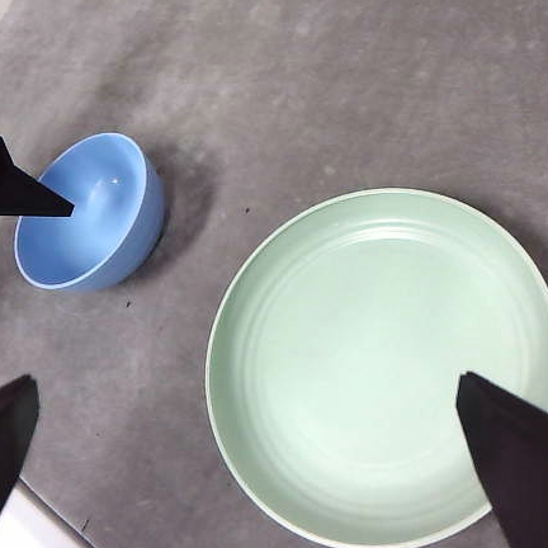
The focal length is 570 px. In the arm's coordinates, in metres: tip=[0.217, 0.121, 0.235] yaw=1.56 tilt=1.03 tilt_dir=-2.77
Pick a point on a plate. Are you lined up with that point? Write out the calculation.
Plate: at (384, 293)
Where the gripper would land, going straight down: (470, 508)
Offset right in the picture ≈ -0.027 m
Offset up in the picture ≈ 0.122 m
Picture right, in the arm's axes = (cos(yaw), sin(yaw)) = (cos(1.56), sin(1.56)) = (0.011, 1.000)
Picture up, in the arm's axes = (-sin(yaw), cos(yaw)) = (-1.000, 0.011)
Move = offset right * picture right + offset up * picture up = -0.027 * (0.011, 1.000) + 0.122 * (-1.000, 0.011) = (-0.122, -0.026) m
New position = tip + move = (0.217, 0.121) + (-0.122, -0.026) = (0.095, 0.095) m
Distance to move = sqrt((-0.122)^2 + (-0.026)^2) = 0.125 m
Lined up (within 0.02 m)? 0.125 >= 0.02, so no
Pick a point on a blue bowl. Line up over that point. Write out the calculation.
Blue bowl: at (86, 250)
Where the gripper would land, going straight down: (470, 508)
Offset right in the picture ≈ -0.271 m
Offset up in the picture ≈ 0.218 m
Picture right, in the arm's axes = (cos(yaw), sin(yaw)) = (cos(1.56), sin(1.56)) = (0.011, 1.000)
Picture up, in the arm's axes = (-sin(yaw), cos(yaw)) = (-1.000, 0.011)
Move = offset right * picture right + offset up * picture up = -0.271 * (0.011, 1.000) + 0.218 * (-1.000, 0.011) = (-0.221, -0.269) m
New position = tip + move = (0.217, 0.121) + (-0.221, -0.269) = (-0.004, -0.148) m
Distance to move = sqrt((-0.221)^2 + (-0.269)^2) = 0.348 m
Lined up before moving (within 0.02 m)? 0.348 >= 0.02, so no
